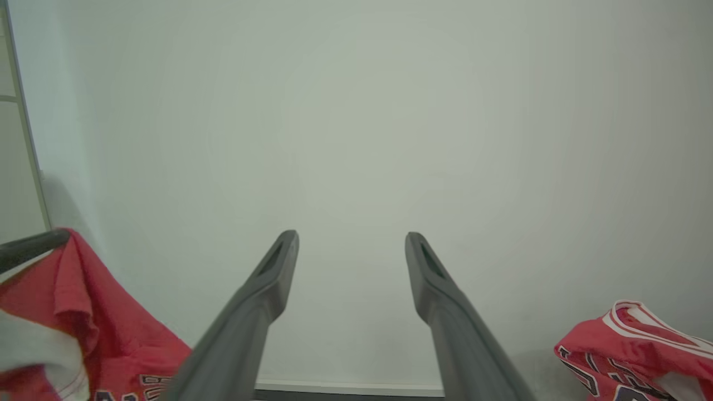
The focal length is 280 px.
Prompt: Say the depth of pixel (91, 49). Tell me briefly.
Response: Approximately 26.8 inches.

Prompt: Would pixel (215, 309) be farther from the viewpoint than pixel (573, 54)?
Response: yes

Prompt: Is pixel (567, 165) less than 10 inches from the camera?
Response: no

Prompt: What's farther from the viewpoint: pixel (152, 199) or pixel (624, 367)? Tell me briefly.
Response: Probably pixel (152, 199).

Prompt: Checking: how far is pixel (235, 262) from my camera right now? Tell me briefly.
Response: Somewhere near 28.5 inches.

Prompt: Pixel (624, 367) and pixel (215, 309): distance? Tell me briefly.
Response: Looks like 33.3 inches.

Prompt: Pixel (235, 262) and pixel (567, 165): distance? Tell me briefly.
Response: Straight line: 31.7 inches.

